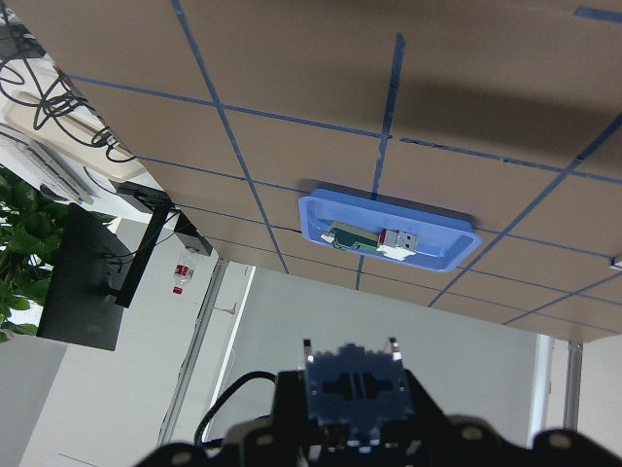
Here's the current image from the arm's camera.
**When you look at this picture and think about how far things are from the camera, which would you say is nearer, the spot at column 30, row 63 or the spot at column 197, row 55?
A) the spot at column 197, row 55
B) the spot at column 30, row 63**
A

**How far would I have to move to get from the spot at column 30, row 63 to the spot at column 99, row 197 in a straight line?
A) 0.758 m
B) 0.520 m**
A

**How far into the scene is the spot at column 346, row 227, counting from the camera?
A) 0.946 m
B) 1.368 m**
A

**How far is the spot at column 268, row 69 from me, looking through this camera?
A) 2.003 m
B) 1.036 m
C) 0.277 m
D) 0.536 m**
D

**Quick sanity check: the spot at column 99, row 197 more than 2.9 m out from the camera?
A) No
B) Yes**
A

**How far off is the spot at column 130, row 36 from whoever took this picture?
A) 0.936 m
B) 0.541 m**
B

**Guess how far the spot at column 343, row 256 is from the lens.
A) 1.926 m
B) 1.179 m**
B

**what's the real distance the spot at column 197, row 55 to the spot at column 343, row 256
A) 0.340 m
B) 1.552 m
C) 0.726 m**
C

